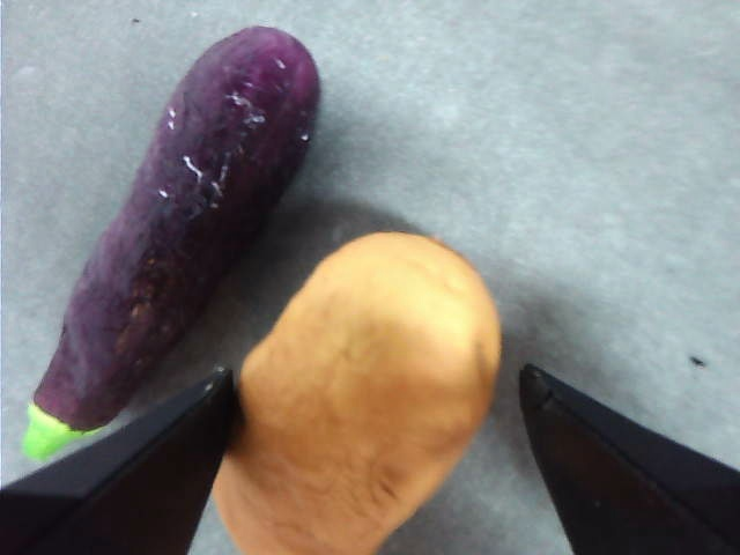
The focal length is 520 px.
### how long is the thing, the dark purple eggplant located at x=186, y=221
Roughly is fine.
7 inches

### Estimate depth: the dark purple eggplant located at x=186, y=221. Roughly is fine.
6 inches

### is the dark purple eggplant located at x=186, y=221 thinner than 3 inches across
yes

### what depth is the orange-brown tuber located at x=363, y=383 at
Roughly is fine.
4 inches

